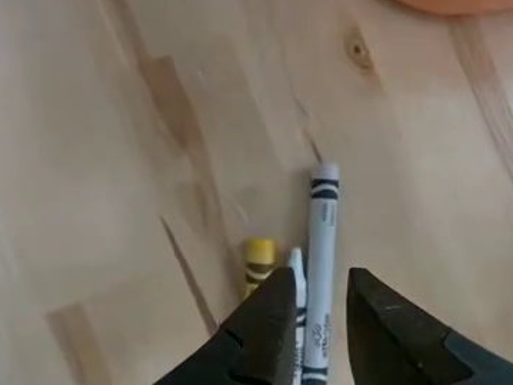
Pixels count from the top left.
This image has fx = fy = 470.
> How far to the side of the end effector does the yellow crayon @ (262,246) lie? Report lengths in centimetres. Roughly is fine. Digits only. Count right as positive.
-2
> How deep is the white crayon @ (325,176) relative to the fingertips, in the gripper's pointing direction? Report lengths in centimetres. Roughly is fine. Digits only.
5
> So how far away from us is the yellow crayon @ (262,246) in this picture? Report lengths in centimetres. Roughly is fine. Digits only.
15
